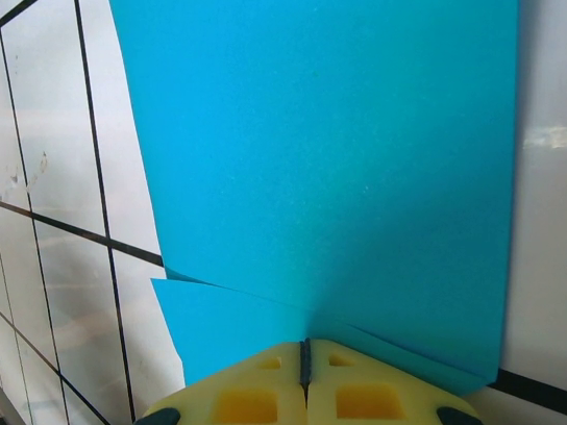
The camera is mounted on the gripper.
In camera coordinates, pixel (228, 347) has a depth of 0.118 metres.
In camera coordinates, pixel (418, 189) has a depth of 0.069 metres.
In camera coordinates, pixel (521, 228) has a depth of 0.060 metres.
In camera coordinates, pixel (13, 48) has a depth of 0.206 metres.
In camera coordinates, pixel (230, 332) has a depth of 0.115 metres.
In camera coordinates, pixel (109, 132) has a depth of 0.148 metres.
